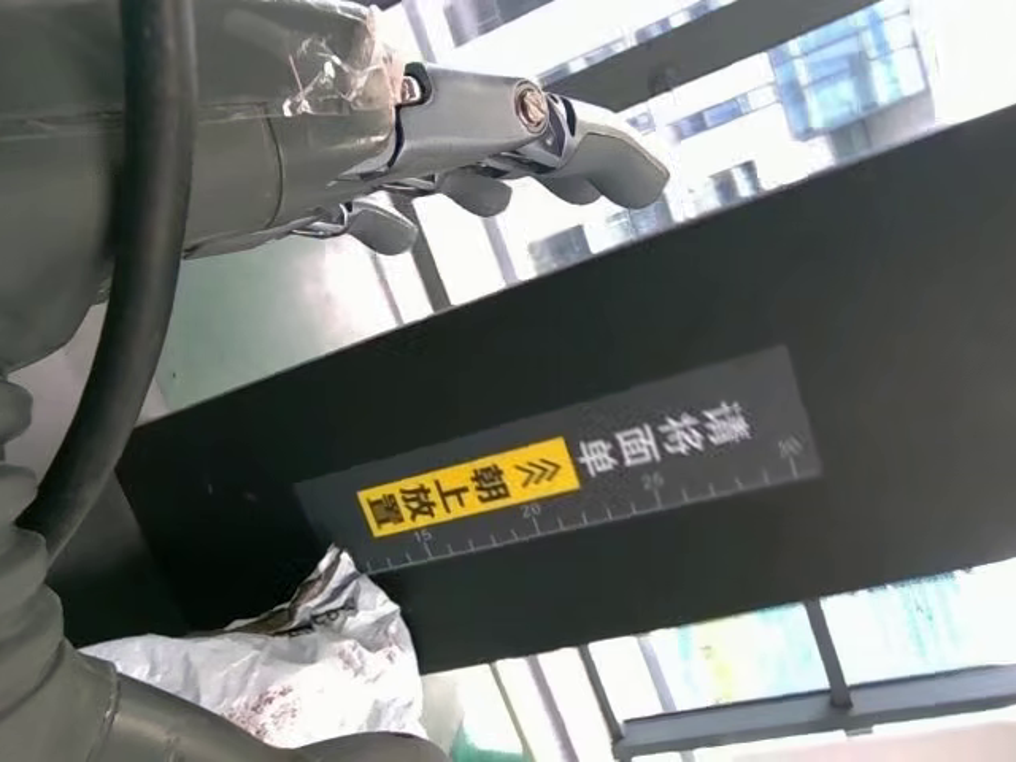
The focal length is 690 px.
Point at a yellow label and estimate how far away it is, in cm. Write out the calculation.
Pixel: (526, 475)
Edge pixels: (461, 464), (474, 513)
Span in the image = √((474 − 461)² + (513 − 464)²) = 51 px
Actual span ≈ 2.1 cm
Depth = focal length × actual span ÷ span in the image = 690 × 2.1 ÷ 51 = 28.4 cm
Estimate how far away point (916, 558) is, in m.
0.234
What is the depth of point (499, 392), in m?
0.258
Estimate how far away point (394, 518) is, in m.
0.283
